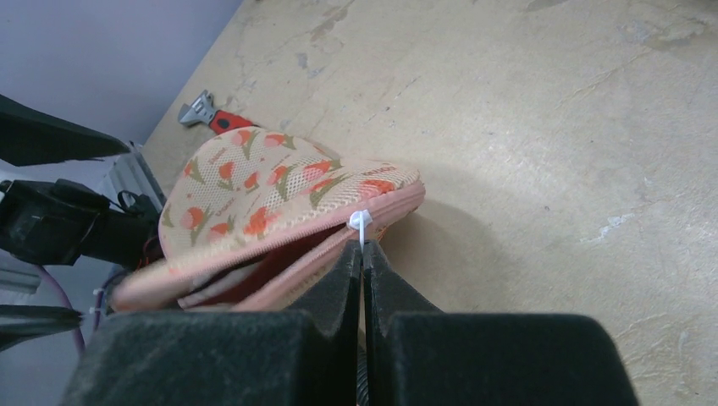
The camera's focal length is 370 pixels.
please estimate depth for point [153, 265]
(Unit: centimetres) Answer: 45.1
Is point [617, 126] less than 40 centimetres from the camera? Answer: Yes
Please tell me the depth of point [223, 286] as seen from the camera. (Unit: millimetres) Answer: 177
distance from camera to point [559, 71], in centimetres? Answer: 25.6
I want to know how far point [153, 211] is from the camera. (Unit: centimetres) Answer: 50.6
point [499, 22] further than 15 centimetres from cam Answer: Yes
